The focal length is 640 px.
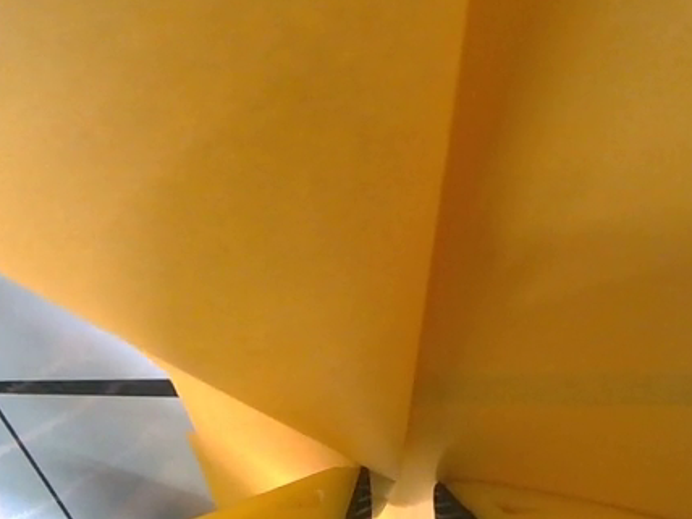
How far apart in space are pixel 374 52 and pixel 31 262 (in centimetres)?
9.5

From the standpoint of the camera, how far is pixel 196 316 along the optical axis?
0.338ft

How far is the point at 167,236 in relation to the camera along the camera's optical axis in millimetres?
98

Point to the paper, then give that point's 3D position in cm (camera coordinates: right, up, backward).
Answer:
(374, 107), at (0.3, 1.6, -6.6)

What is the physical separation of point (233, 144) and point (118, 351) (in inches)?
2.48

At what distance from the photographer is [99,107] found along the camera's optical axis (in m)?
0.093

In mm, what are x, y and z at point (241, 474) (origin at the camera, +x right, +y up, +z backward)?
(-19, -40, -120)

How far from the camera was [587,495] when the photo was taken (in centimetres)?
7.3

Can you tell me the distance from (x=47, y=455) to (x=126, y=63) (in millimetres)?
134

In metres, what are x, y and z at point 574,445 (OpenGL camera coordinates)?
(0.026, -0.021, -0.071)

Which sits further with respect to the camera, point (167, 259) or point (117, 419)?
point (117, 419)

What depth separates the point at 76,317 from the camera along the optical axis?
0.426 feet

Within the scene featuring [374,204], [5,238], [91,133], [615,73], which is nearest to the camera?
[615,73]

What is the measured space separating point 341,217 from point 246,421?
0.050 meters

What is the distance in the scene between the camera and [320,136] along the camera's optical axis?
0.072 metres

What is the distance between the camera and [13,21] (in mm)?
96

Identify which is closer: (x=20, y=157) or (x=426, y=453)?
(x=426, y=453)

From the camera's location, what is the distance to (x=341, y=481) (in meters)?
0.083
